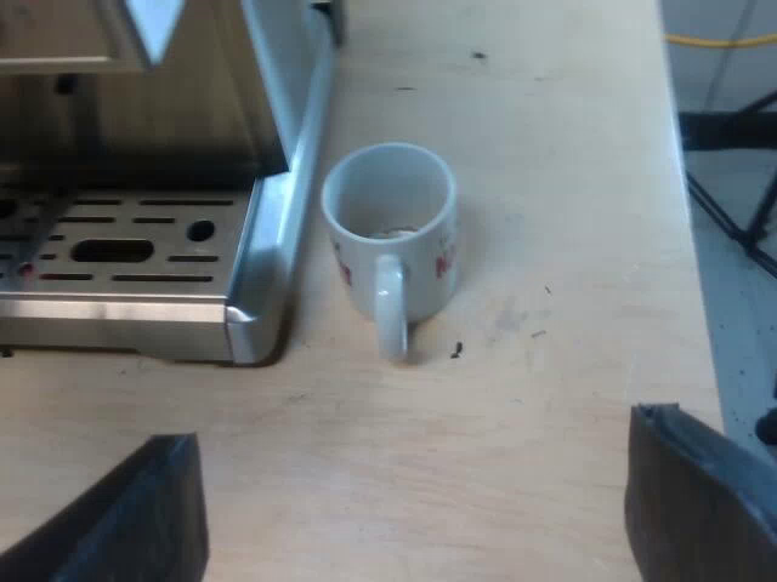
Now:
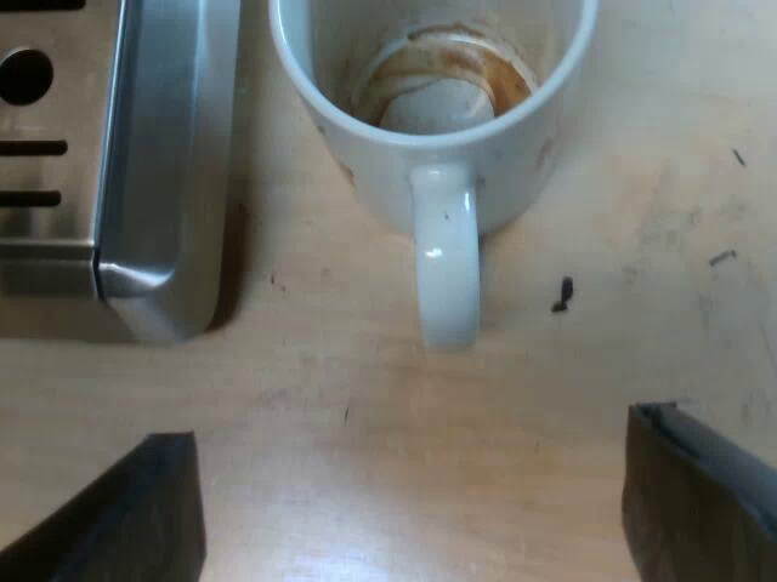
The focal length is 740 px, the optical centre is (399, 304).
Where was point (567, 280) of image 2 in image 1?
[459, 343]
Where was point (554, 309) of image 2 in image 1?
[452, 357]
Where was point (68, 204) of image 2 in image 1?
[216, 281]
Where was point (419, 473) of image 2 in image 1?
[375, 436]
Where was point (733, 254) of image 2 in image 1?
[544, 332]
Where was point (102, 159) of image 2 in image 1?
[234, 263]
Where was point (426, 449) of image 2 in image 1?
[380, 424]
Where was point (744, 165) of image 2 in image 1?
[550, 294]
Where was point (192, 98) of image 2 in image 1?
[277, 242]
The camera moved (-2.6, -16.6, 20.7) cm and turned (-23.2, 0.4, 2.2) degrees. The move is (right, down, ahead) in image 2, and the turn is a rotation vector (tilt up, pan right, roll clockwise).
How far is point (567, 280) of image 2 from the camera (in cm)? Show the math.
In image 1: (459, 343)
Lens distortion: small
Corrected for the turn = (459, 343) rotated by (23.2, -0.4, -2.2) degrees = (453, 30)
Disparity in y = 30 − 280 = -250 px
Pixels from centre = 30 − 304 = -274 px
Depth = (focal length × move down − pixels from centre × move ahead) ÷ disparity = (740 × (-16.6) − (-274) × 20.7) ÷ (-250) = (-12284 − (-5671.8)) ÷ (-250) = -6612.2 ÷ (-250) = 26.4 cm
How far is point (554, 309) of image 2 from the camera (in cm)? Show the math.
In image 1: (452, 357)
Lens distortion: small
Corrected for the turn = (452, 357) rotated by (23.2, -0.4, -2.2) degrees = (446, 46)
Disparity in y = 46 − 309 = -263 px
Pixels from centre = 46 − 304 = -258 px
Depth = (focal length × move down − pixels from centre × move ahead) ÷ disparity = (740 × (-16.6) − (-258) × 20.7) ÷ (-263) = (-12284 − (-5340.6)) ÷ (-263) = -6943.4 ÷ (-263) = 26.4 cm
